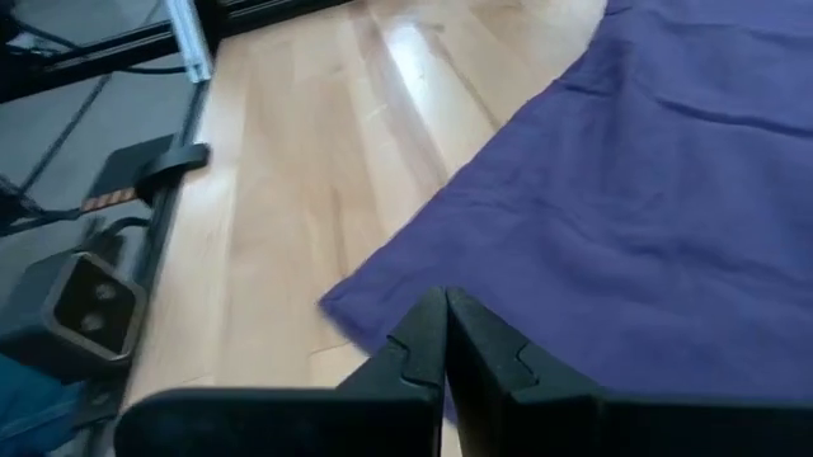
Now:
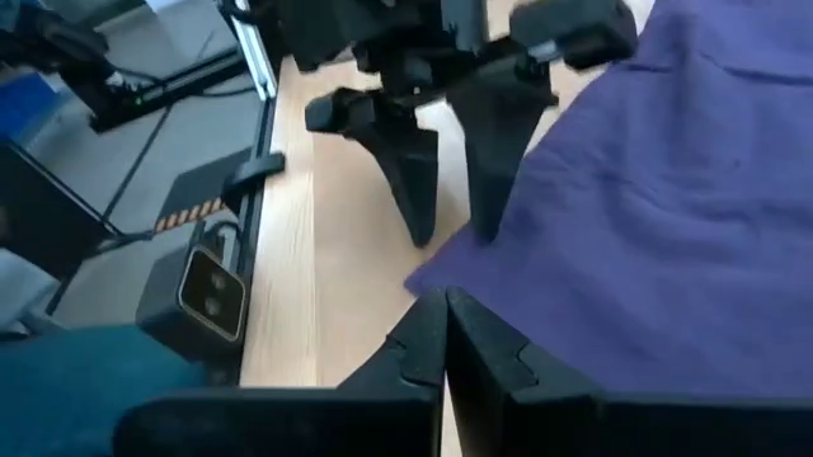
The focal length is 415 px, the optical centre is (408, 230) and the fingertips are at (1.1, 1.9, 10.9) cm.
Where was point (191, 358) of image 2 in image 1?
[66, 379]
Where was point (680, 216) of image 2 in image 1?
[603, 249]
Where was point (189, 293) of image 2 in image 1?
[63, 308]
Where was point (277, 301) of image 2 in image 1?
[178, 313]
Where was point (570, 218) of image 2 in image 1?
[495, 243]
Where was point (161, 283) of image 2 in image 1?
[28, 296]
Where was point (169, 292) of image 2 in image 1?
[34, 308]
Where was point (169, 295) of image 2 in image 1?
[33, 311]
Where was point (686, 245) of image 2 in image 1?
[607, 281]
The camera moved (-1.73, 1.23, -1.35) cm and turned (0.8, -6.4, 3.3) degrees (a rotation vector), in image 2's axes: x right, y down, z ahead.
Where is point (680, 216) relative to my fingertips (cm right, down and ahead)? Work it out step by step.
In image 1: (603, 249)
Lens distortion: small
With the camera's turn undone = (603, 249) rotated by (-0.8, 6.4, -3.3) degrees = (664, 243)
Shift in y = 243 - 216 = 27 px
Pixels from centre = 243 - 230 = 13 px
Depth = (focal length * move down - pixels from centre * move ahead) / shift = (415 * 1.23 - 13 * (-1.35)) / 27 = (510.45 - (-17.55)) / 27 = 528 / 27 = 19.6 cm
Right of the camera: about 13.0 cm
Down from the camera: about -0.7 cm
Offset = (right, down, depth) - fingertips = (13.0, -0.7, 19.6) - (1.1, 1.9, 10.9) = (11.9, -2.6, 8.7) cm
Between the fingers? no
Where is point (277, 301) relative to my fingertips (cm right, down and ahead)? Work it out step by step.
In image 1: (178, 313)
Lens distortion: small
With the camera's turn undone = (178, 313) rotated by (-0.8, 6.4, -3.3) degrees = (240, 326)
Shift in x = 240 - 277 = -37 px
Pixels from centre = 240 - 408 = -168 px
Depth = (focal length * move right - pixels from centre * move ahead) / shift = (415 * (-1.73) - (-168) * (-1.35)) / (-37) = (-717.95 - 226.8) / (-37) = -944.75 / (-37) = 25.5 cm
Right of the camera = (x - centre x) * depth / focal length = (277 - 408) * 25.5 / 415 = -8.0 cm
Down from the camera = (y - centre y) * depth / focal length = (301 - 230) * 25.5 / 415 = 4.4 cm
Offset = (right, down, depth) - fingertips = (-8.0, 4.4, 25.5) - (1.1, 1.9, 10.9) = (-9.1, 2.5, 14.6) cm
Between the fingers? no
